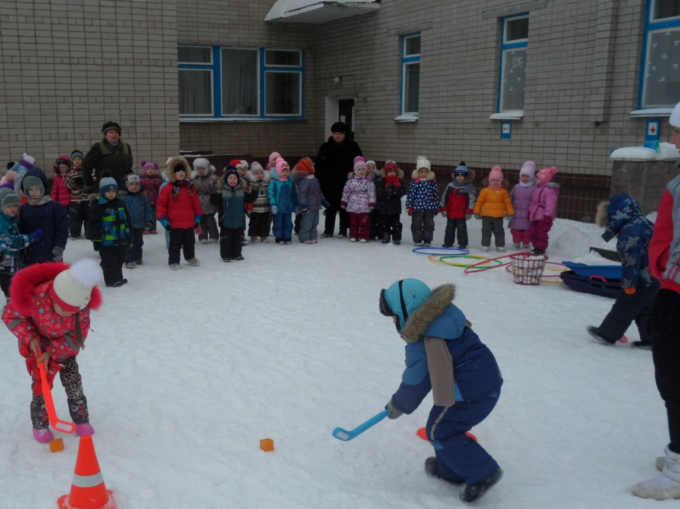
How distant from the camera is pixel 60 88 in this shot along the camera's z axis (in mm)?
11589

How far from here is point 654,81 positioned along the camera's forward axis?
10.8 meters

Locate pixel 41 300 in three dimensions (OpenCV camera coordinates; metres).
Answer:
(-1.61, 0.25, 3.81)

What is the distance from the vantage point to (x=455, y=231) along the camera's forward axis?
11126 mm

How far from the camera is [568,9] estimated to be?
11.8m

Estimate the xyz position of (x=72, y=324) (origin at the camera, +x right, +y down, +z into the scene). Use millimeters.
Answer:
(-1480, 389, 3917)

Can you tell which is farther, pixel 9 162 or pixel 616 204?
pixel 9 162

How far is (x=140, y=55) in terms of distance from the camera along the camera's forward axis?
1211 cm

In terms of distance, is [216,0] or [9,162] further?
[216,0]

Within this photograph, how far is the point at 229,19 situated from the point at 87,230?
10025 mm

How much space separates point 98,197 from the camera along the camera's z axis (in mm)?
8083

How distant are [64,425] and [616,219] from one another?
4.45 metres

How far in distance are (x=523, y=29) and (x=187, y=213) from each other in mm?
7421

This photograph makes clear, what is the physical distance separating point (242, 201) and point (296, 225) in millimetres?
1859

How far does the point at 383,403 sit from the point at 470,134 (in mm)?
9935

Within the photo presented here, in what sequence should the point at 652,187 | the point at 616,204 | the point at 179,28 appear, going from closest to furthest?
the point at 616,204 → the point at 652,187 → the point at 179,28

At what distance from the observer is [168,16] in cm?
1228

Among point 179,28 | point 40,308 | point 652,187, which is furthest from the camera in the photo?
point 179,28

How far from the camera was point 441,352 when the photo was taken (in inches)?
133

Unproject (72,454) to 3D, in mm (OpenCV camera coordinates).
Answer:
(-1485, 1106, 3895)

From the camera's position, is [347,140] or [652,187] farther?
[347,140]

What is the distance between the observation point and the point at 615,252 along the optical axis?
28.8 feet

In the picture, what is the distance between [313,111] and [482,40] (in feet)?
19.6
